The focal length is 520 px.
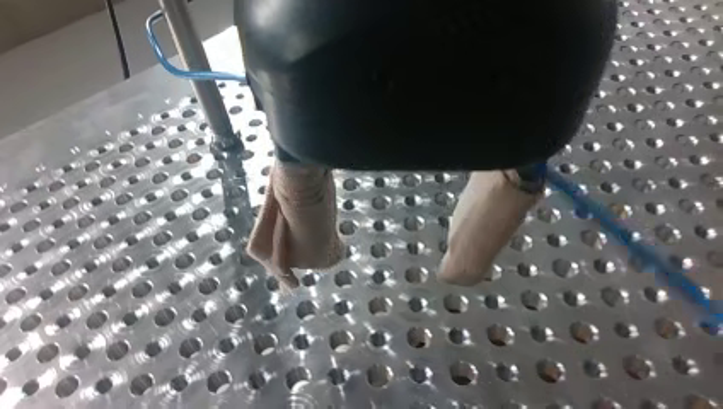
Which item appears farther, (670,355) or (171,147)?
(171,147)

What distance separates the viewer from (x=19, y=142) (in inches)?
11.98

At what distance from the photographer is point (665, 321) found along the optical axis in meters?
0.18

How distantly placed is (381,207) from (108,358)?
0.12 meters

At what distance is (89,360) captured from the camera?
0.20 metres

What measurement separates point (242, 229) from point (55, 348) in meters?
0.09

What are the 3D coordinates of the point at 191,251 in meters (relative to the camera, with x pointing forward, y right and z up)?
(0.228, -0.077, -0.014)

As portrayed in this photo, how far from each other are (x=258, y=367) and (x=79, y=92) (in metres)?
1.92

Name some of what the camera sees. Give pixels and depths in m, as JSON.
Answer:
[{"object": "post", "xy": [205, 94], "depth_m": 0.257}]

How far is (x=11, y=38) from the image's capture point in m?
2.10

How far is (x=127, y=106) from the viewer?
318 mm

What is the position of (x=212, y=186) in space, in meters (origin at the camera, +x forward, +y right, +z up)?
(0.257, -0.077, 0.017)

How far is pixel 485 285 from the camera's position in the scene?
0.650 ft

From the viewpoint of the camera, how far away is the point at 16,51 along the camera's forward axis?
2.08 m

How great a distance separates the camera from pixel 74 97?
176.0 centimetres

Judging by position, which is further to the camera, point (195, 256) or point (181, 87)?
point (181, 87)

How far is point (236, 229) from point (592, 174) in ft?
0.53

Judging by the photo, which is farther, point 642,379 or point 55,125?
point 55,125
